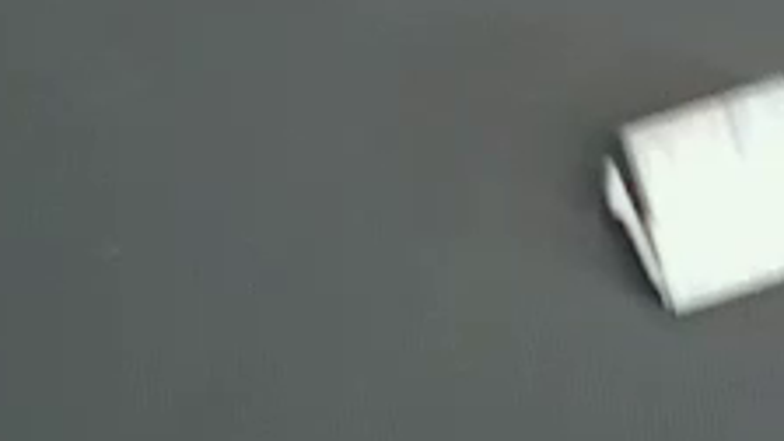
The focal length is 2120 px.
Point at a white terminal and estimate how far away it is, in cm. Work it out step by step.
Position in the image: (733, 197)
Endpoints: (698, 99), (759, 288)
Size in the image = √((759 - 698)² + (288 - 99)²) = 199 px
Physical size ≈ 2.6 cm
Distance = focal length · physical size / size in the image = 2120 · 2.6 / 199 = 27.7 cm
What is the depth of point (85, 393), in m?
0.280
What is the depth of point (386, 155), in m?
0.284
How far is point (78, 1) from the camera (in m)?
0.278
